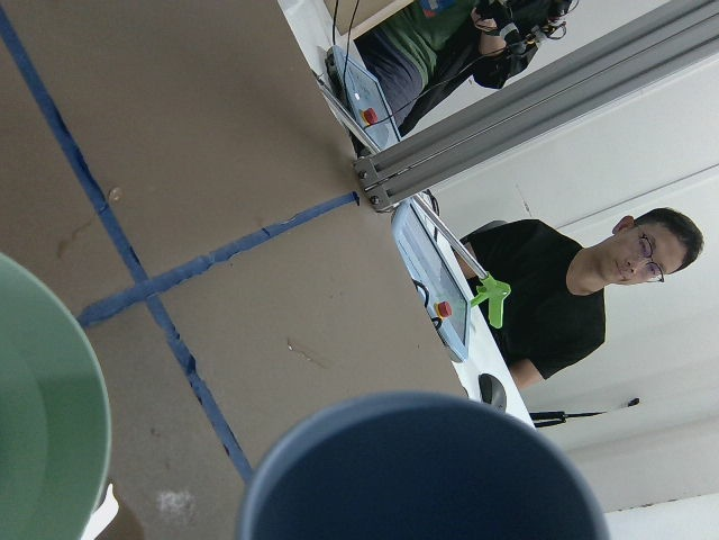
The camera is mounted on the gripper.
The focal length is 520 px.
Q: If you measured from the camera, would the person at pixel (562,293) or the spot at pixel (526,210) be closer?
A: That would be the person at pixel (562,293).
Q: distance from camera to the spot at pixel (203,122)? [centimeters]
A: 38.1 centimeters, roughly.
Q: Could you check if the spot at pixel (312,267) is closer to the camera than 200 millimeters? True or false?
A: False.
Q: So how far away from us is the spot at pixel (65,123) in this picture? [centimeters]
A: Looks like 26.8 centimeters.
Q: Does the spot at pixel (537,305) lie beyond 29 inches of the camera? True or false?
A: True.
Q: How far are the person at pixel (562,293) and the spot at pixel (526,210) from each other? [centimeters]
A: Close to 103.2 centimeters.
